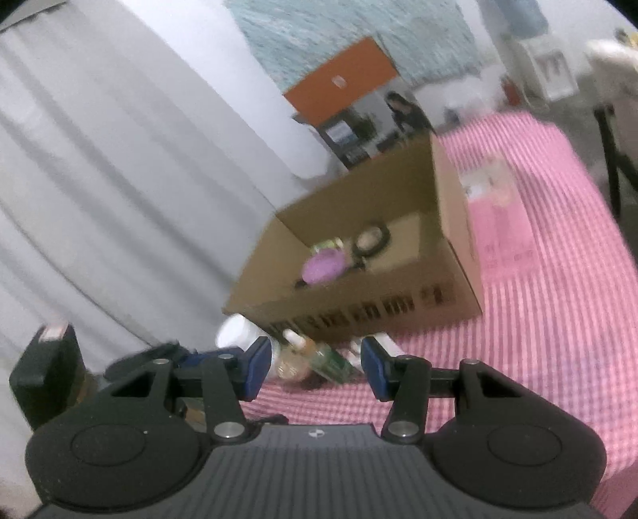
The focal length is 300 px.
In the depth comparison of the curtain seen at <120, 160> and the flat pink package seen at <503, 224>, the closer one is the flat pink package.
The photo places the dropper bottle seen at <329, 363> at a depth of 11.5 inches.
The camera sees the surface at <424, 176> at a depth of 14.8 inches.
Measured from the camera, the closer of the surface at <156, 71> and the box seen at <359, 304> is the box seen at <359, 304>.
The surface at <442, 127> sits 59.1 inches from the camera.
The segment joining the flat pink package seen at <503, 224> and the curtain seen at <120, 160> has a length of 56.5 inches.
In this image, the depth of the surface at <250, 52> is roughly 57.7 inches.
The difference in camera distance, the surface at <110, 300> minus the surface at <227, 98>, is -10.7 inches.
